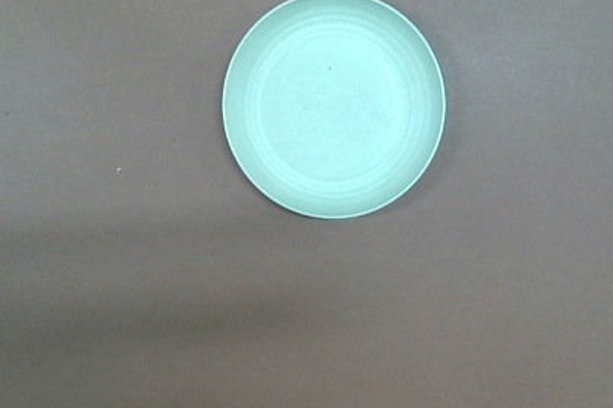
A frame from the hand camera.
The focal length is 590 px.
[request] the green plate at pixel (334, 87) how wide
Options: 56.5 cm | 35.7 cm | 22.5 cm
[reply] 22.5 cm
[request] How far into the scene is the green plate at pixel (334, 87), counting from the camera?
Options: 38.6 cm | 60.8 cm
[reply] 60.8 cm
